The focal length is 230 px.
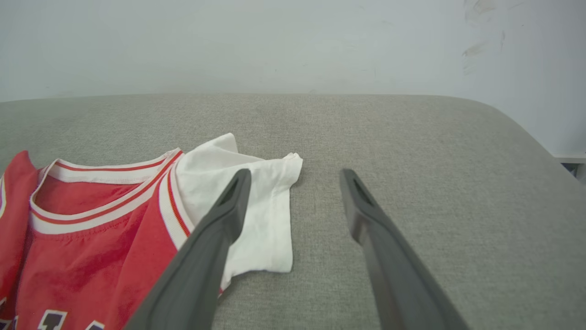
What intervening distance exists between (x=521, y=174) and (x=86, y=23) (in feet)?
2.72

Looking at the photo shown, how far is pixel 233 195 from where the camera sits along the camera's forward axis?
3.49 inches

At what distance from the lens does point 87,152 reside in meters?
0.26

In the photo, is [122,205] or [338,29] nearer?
[122,205]

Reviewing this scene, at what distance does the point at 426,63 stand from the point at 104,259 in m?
0.64

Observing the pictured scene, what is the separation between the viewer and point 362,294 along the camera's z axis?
0.16 m

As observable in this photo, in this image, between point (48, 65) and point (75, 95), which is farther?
point (75, 95)

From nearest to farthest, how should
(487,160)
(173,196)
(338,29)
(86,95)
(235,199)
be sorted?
(235,199) < (173,196) < (487,160) < (338,29) < (86,95)

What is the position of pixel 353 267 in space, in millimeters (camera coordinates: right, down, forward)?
(46, 79, 168)

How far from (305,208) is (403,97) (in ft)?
0.96

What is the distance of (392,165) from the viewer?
0.24 meters

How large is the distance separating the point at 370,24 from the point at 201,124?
0.40 meters

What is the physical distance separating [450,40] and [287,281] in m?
0.58

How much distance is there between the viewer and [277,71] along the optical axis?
532 millimetres

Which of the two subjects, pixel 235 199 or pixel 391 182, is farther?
pixel 391 182

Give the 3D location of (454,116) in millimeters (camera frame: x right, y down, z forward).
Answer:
(240, -69, 325)

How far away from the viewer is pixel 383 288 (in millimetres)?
65

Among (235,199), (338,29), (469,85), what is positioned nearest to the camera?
(235,199)

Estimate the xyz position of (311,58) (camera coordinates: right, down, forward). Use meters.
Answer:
(0.042, -0.239, 0.510)

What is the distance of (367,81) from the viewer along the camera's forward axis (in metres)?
0.54

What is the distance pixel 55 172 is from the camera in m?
0.23

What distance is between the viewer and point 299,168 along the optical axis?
217 mm

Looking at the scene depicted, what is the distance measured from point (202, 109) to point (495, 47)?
2.043ft
